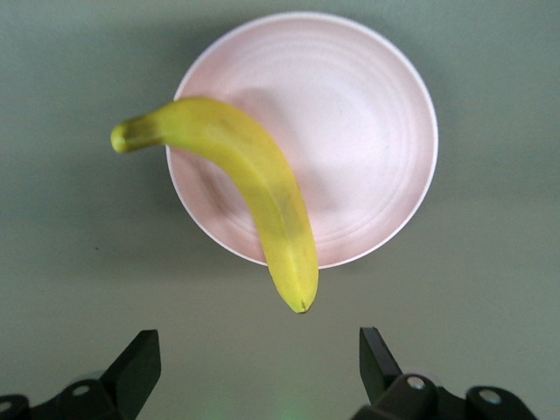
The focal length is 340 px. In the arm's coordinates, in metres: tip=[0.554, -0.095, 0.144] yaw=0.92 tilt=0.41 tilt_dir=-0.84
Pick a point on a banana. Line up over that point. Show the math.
Banana: pixel (206, 127)
Spot straight below the gripper: (276, 228)
Error right in the image ≈ -0.046 m
Error up in the image ≈ 0.072 m
Image right, in the arm's axes = (cos(yaw), sin(yaw)) = (cos(0.92), sin(0.92)) = (0.606, 0.796)
Image up, in the arm's axes = (-sin(yaw), cos(yaw)) = (-0.796, 0.606)
Move = error right × image right + error up × image up = -0.046 × (0.606, 0.796) + 0.072 × (-0.796, 0.606) = (-0.085, 0.007) m
New position = tip + move = (0.554, -0.095) + (-0.085, 0.007) = (0.469, -0.088) m
Distance to move = √((-0.085)² + 0.007²) = 0.085 m
Lined up already (within 0.02 m)? 0.085 ≥ 0.02, so no
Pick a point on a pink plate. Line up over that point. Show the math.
Pink plate: pixel (343, 102)
Spot straight below the gripper: (276, 228)
Error right in the image ≈ 0.046 m
Error up in the image ≈ 0.082 m
Image right, in the arm's axes = (cos(yaw), sin(yaw)) = (cos(0.92), sin(0.92)) = (0.606, 0.796)
Image up, in the arm's axes = (-sin(yaw), cos(yaw)) = (-0.796, 0.606)
Move = error right × image right + error up × image up = 0.046 × (0.606, 0.796) + 0.082 × (-0.796, 0.606) = (-0.037, 0.086) m
New position = tip + move = (0.554, -0.095) + (-0.037, 0.086) = (0.517, -0.009) m
Distance to move = √((-0.037)² + 0.086²) = 0.094 m
Lined up already (within 0.02 m)? 0.094 ≥ 0.02, so no
